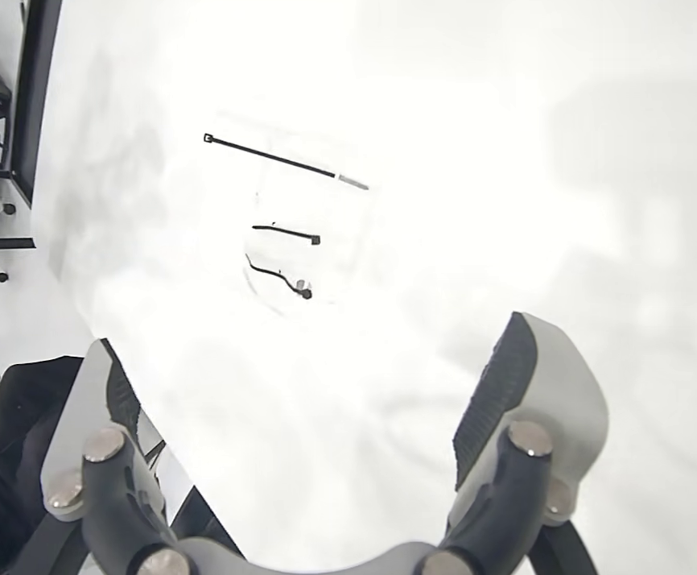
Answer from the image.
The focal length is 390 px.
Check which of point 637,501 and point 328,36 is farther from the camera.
point 328,36

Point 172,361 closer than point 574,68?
no

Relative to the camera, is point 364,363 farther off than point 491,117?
yes

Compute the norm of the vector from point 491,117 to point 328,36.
10.7 centimeters

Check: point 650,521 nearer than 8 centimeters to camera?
no

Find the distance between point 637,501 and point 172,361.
34.0 centimeters

